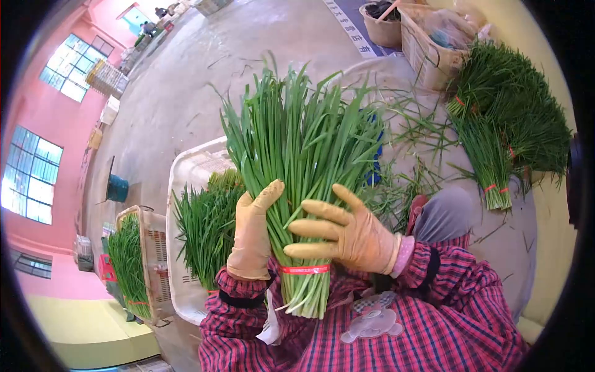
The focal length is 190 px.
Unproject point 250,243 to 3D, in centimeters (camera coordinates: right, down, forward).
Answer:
(-5.4, 8.1, 23.8)

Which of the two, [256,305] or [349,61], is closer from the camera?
[256,305]

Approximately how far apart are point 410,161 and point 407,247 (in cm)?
61.9

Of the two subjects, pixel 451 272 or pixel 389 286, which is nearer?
pixel 451 272

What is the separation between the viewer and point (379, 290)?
1.024 ft

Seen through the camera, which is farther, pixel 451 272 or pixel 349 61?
pixel 349 61

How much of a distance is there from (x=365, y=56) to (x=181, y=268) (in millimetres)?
1486

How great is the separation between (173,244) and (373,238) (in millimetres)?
707

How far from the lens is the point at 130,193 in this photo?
1423 mm

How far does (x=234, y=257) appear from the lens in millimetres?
238

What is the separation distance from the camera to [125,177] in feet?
5.305

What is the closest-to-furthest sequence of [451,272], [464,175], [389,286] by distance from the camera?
1. [451,272]
2. [389,286]
3. [464,175]

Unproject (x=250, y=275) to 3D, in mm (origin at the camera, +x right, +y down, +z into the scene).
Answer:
(-57, 131, 241)

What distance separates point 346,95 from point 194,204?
0.899 meters

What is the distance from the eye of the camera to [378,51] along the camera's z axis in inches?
36.43

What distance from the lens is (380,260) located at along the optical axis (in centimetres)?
23.5

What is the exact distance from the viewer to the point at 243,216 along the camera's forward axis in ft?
0.822

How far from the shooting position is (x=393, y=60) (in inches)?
33.63

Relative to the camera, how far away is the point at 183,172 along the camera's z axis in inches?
27.98

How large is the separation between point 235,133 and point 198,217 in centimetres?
47.4

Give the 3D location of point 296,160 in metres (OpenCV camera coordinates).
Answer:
(0.007, -0.031, 0.277)

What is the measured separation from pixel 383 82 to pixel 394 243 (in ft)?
3.103

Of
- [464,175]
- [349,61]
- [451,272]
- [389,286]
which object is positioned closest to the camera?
[451,272]
